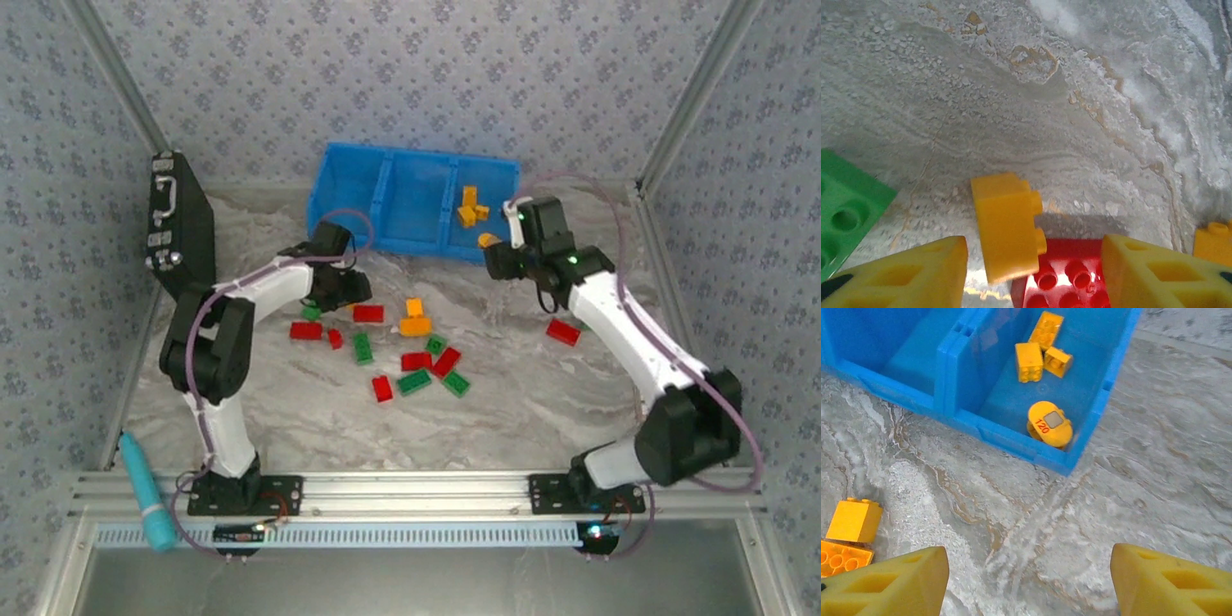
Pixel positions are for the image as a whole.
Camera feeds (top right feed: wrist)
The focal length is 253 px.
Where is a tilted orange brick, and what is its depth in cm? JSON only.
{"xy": [1008, 224], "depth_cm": 8.7}
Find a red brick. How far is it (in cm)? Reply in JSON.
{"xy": [1071, 273], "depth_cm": 11.1}
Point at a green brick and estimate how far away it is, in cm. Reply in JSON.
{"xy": [846, 205], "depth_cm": 8.3}
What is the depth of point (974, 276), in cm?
11.9
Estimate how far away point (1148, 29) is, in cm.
12.4
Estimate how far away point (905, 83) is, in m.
0.099
